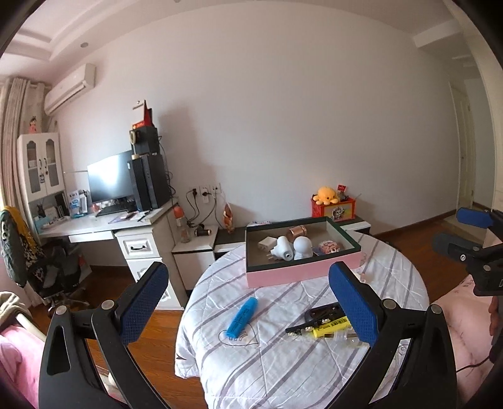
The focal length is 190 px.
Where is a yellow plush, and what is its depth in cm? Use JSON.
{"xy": [327, 196], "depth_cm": 136.1}
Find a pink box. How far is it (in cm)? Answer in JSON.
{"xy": [264, 271], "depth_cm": 40.4}
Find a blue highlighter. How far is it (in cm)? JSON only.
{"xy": [247, 311], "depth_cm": 32.9}
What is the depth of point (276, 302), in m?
0.357
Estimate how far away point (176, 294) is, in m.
1.183
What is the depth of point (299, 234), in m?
0.575
